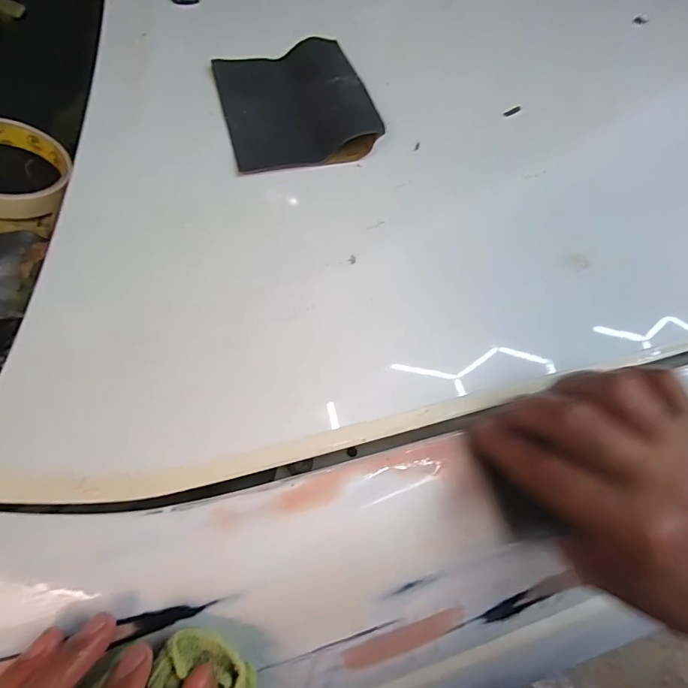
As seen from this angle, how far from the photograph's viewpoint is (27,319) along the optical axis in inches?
9.27

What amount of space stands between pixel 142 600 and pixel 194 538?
0.034 metres

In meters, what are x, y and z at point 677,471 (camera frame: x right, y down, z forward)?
(0.143, 0.054, 0.184)

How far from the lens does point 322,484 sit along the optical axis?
0.224 meters

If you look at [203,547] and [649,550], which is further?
[203,547]

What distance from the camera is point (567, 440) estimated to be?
0.654 ft

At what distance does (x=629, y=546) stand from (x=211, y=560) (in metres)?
0.188

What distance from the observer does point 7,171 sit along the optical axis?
1.157 ft

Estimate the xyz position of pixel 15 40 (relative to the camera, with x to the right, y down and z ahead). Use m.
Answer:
(-0.333, -0.307, 0.436)

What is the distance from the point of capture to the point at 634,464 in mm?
185

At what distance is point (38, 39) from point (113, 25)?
138 mm

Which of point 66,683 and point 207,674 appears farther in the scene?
point 207,674

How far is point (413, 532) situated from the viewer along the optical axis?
237 mm

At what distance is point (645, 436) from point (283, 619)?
0.201 metres

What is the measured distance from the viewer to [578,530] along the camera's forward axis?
0.194 metres

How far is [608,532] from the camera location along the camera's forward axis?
186 mm

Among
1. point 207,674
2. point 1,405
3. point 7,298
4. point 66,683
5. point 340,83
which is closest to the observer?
point 66,683

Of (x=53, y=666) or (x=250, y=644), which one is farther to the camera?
(x=250, y=644)

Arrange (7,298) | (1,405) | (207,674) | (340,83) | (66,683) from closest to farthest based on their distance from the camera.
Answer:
(66,683)
(207,674)
(1,405)
(7,298)
(340,83)

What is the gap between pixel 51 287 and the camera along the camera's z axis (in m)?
0.245

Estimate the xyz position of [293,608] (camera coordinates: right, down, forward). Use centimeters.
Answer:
(-2.7, 14.2, 23.1)

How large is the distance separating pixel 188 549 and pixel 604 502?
192 millimetres

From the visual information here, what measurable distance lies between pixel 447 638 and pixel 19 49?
26.48 inches
